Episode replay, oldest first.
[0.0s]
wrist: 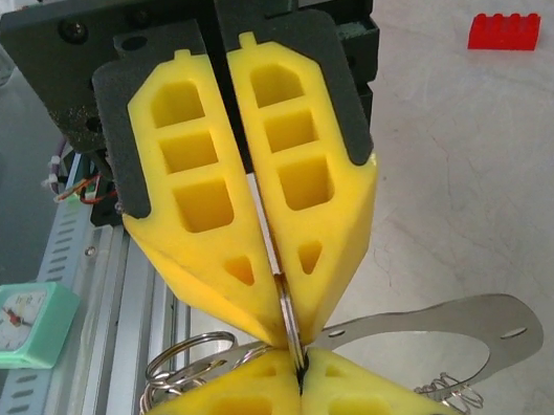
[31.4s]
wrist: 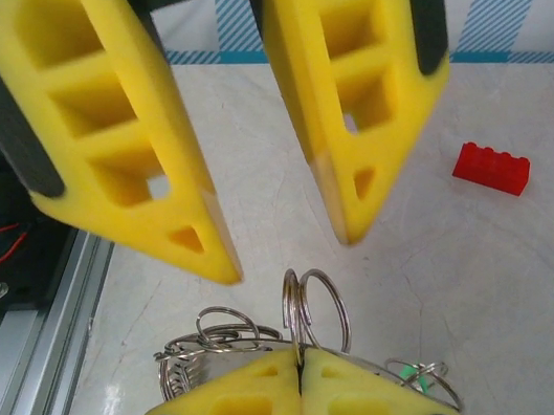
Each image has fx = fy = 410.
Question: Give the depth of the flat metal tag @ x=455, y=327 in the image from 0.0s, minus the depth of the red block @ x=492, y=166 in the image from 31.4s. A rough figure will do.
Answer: -11 centimeters

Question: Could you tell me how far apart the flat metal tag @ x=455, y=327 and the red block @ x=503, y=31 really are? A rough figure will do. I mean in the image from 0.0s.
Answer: 32 centimeters

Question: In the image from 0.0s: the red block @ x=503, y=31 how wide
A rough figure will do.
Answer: 4 centimeters

